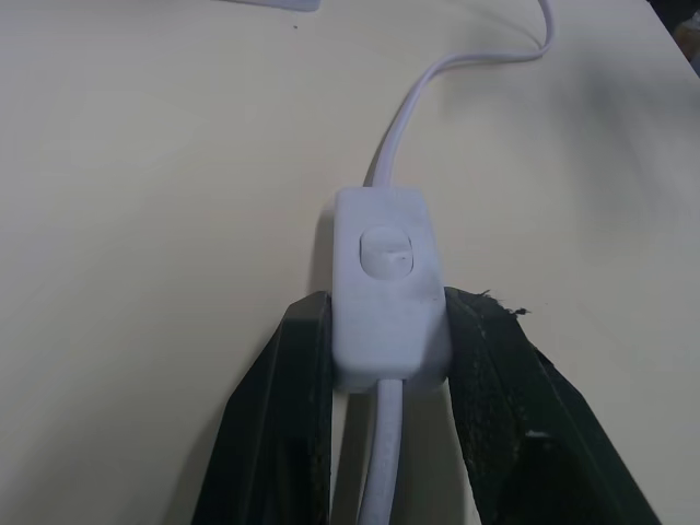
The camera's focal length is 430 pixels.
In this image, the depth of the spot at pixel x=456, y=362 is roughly 83 millimetres.
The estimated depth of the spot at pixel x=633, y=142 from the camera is 196 millimetres.
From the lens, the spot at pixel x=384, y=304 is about 88 millimetres away.
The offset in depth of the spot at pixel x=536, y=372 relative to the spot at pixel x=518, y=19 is -171 millimetres.
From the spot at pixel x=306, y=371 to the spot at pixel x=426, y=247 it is 44 millimetres.
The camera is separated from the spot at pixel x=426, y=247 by 99 millimetres.
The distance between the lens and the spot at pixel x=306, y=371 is 68 millimetres.
